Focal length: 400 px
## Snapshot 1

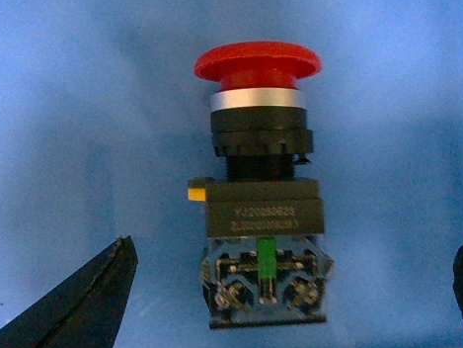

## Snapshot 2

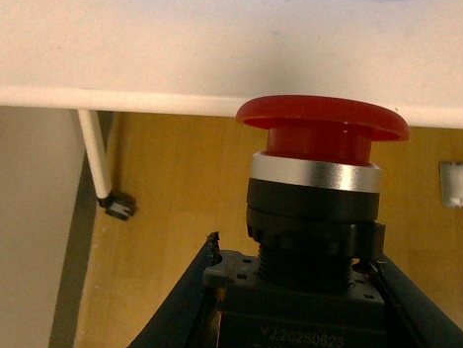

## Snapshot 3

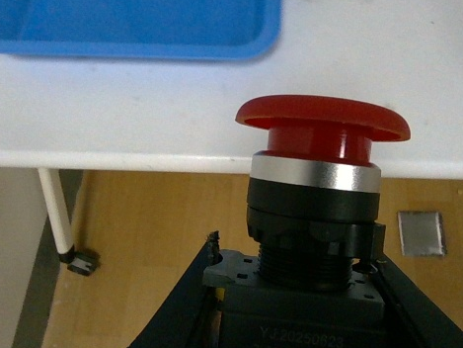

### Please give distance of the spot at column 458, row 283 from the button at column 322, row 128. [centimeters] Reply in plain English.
The vector from the spot at column 458, row 283 to the button at column 322, row 128 has a length of 121cm.

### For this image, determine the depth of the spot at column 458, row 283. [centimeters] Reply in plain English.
The estimated depth of the spot at column 458, row 283 from the camera is 107cm.

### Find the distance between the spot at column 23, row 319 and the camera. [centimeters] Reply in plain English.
The range from the camera to the spot at column 23, row 319 is 98cm.

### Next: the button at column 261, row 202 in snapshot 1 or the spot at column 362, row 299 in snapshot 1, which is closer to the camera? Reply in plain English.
Of the spot at column 362, row 299 in snapshot 1 and the button at column 261, row 202 in snapshot 1, the one nearer the lens is the button at column 261, row 202 in snapshot 1.

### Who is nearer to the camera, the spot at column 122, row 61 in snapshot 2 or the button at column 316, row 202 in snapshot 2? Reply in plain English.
Of the spot at column 122, row 61 in snapshot 2 and the button at column 316, row 202 in snapshot 2, nearest the camera position is the button at column 316, row 202 in snapshot 2.

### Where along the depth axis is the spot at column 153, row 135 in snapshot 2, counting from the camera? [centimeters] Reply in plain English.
In camera coordinates, the spot at column 153, row 135 in snapshot 2 has a depth of 112cm.

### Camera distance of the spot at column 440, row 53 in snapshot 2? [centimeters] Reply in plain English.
The scene depth at the spot at column 440, row 53 in snapshot 2 is 28cm.

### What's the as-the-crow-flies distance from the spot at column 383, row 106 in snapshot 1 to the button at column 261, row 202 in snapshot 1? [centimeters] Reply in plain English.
The vector from the spot at column 383, row 106 in snapshot 1 to the button at column 261, row 202 in snapshot 1 has a length of 7cm.

